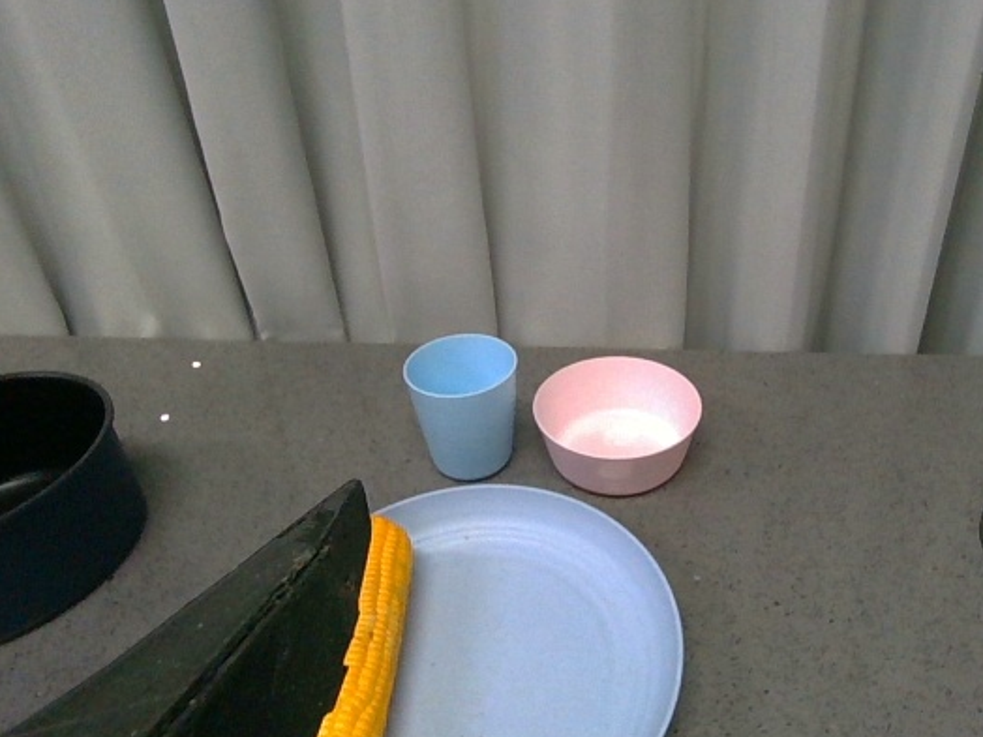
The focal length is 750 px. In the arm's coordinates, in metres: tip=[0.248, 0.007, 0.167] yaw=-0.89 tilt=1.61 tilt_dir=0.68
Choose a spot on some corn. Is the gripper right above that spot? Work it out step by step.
Corn: at (355, 726)
Where the gripper would land: below the image
Error right in the image ≈ -0.123 m
Error up in the image ≈ 0.131 m
Image right, in the arm's axes = (cos(yaw), sin(yaw)) = (cos(-0.89), sin(-0.89)) = (0.629, -0.777)
Image up, in the arm's axes = (-sin(yaw), cos(yaw)) = (0.777, 0.629)
Move = error right × image right + error up × image up = -0.123 × (0.629, -0.777) + 0.131 × (0.777, 0.629) = (0.024, 0.178) m
Goal = tip + move = (0.248, 0.007) + (0.024, 0.178) = (0.272, 0.185) m
Distance to move = √(0.024² + 0.178²) = 0.180 m
Lined up (within 0.02 m)? 0.180 ≥ 0.02, so no
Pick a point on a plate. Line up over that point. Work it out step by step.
Plate: at (543, 642)
Where the gripper would land: below the image
Error right in the image ≈ -0.048 m
Error up in the image ≈ 0.205 m
Image right, in the arm's axes = (cos(yaw), sin(yaw)) = (cos(-0.89), sin(-0.89)) = (0.629, -0.777)
Image up, in the arm's axes = (-sin(yaw), cos(yaw)) = (0.777, 0.629)
Move = error right × image right + error up × image up = -0.048 × (0.629, -0.777) + 0.205 × (0.777, 0.629) = (0.129, 0.166) m
Goal = tip + move = (0.248, 0.007) + (0.129, 0.166) = (0.377, 0.173) m
Distance to move = √(0.129² + 0.166²) = 0.210 m
Already lined up (within 0.02 m)? 0.210 ≥ 0.02, so no
